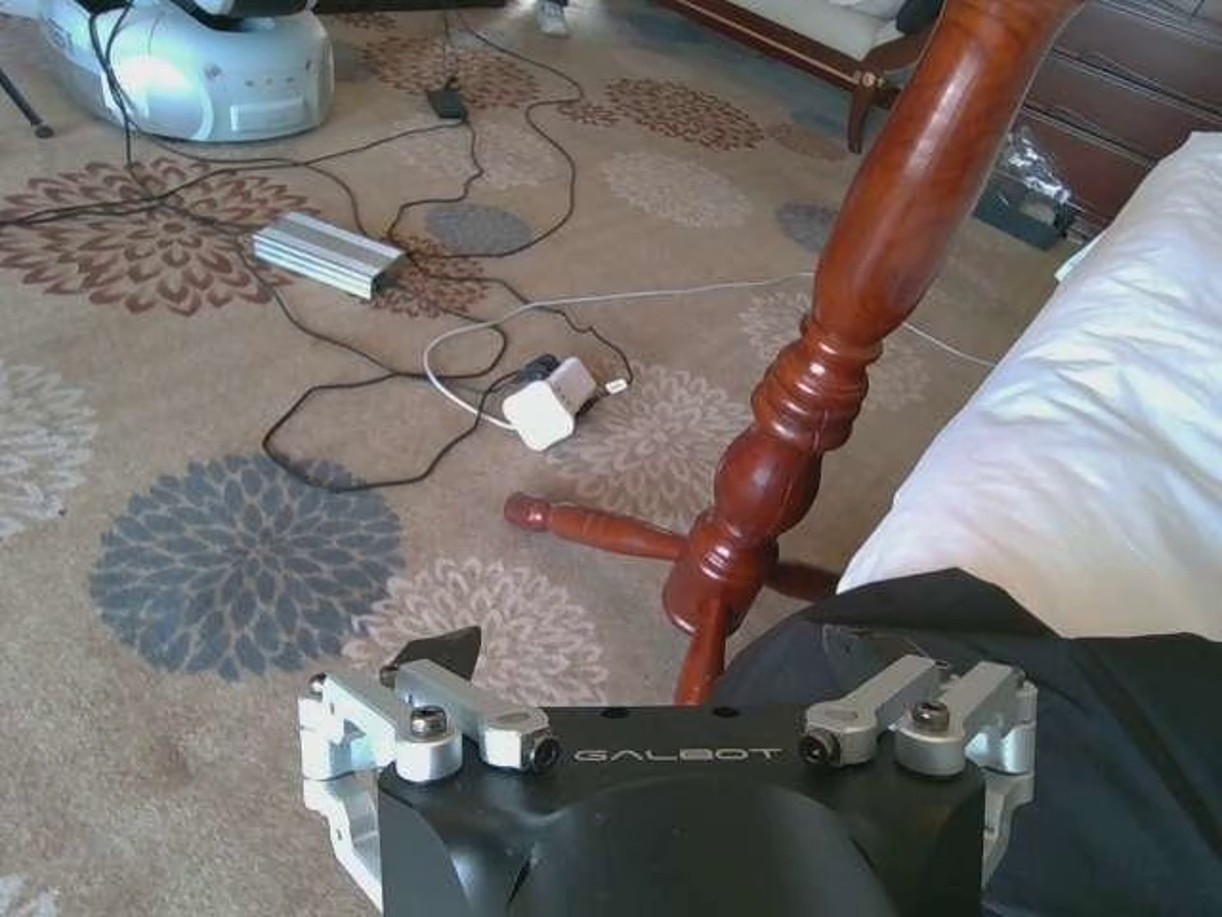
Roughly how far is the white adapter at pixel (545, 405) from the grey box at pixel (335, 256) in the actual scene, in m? 0.575 m
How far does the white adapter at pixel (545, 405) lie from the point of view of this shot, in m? 1.194 m
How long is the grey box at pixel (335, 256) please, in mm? 258 mm
